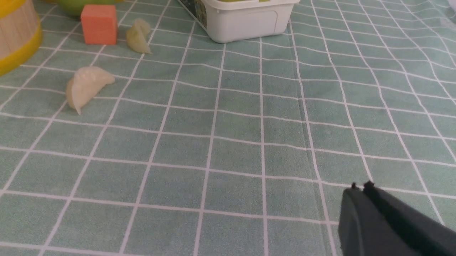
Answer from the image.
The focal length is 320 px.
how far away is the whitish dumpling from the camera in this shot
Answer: roughly 12.2 inches
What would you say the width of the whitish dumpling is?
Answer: roughly 1.1 inches
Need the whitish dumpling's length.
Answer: roughly 1.9 inches
